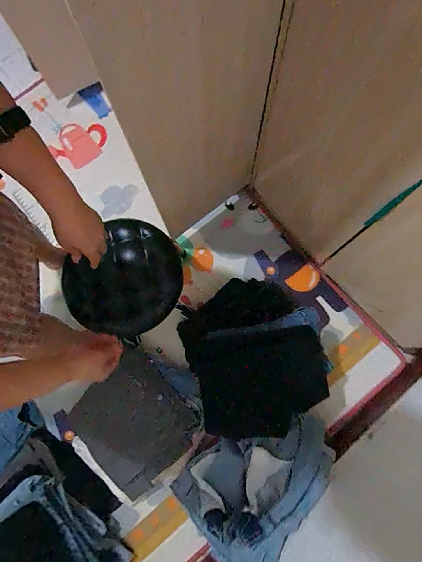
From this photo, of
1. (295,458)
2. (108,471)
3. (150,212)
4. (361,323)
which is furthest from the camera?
(150,212)

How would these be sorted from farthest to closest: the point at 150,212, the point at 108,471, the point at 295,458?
1. the point at 150,212
2. the point at 108,471
3. the point at 295,458

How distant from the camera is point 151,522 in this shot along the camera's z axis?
37.65 inches

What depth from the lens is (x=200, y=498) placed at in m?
0.861

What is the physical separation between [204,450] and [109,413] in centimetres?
32.6

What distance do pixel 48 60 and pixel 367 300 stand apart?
54.22 inches

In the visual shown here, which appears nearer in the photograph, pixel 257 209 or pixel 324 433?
pixel 324 433

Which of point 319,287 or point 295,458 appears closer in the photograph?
point 295,458

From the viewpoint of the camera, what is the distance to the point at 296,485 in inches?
32.71

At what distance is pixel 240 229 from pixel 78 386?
793mm

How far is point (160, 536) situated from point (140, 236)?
91.3 cm

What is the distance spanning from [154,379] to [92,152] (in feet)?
3.111

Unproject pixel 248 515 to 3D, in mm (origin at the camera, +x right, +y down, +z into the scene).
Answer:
(98, 619, 816)

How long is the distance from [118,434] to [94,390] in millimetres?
161

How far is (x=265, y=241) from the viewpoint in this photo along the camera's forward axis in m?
1.167

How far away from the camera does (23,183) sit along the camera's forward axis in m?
0.421

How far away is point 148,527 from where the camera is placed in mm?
949

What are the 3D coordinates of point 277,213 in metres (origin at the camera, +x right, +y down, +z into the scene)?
(0.233, -0.236, 1.086)

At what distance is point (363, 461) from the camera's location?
83.1cm

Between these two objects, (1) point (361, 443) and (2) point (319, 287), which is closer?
(1) point (361, 443)

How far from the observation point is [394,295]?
2.772 ft

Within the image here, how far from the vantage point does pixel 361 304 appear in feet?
3.304

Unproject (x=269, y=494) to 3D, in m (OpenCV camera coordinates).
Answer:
(0.158, 0.572, 0.827)
